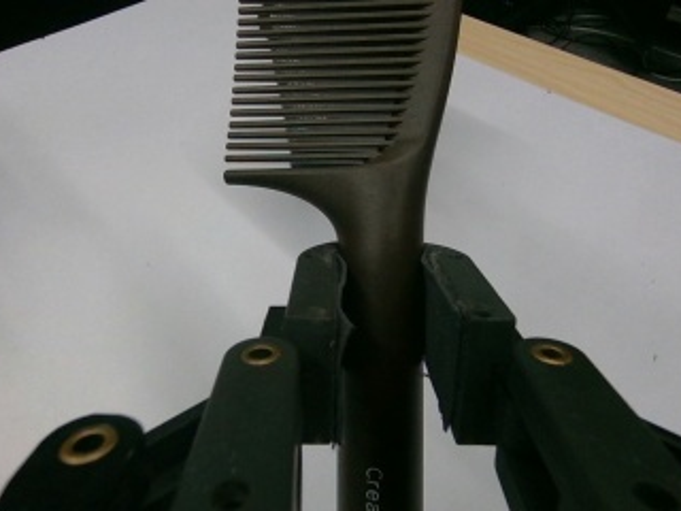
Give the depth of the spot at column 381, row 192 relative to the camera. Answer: Approximately 7.8 centimeters.
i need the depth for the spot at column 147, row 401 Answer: Approximately 21.1 centimeters.
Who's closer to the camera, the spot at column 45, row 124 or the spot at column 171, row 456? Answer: The spot at column 171, row 456.
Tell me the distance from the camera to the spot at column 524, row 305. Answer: Approximately 22.9 centimeters.
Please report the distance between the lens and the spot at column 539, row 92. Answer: Approximately 34.2 centimeters.
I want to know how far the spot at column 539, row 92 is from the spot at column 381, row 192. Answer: Approximately 31.9 centimeters.
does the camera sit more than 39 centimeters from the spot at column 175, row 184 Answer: No.
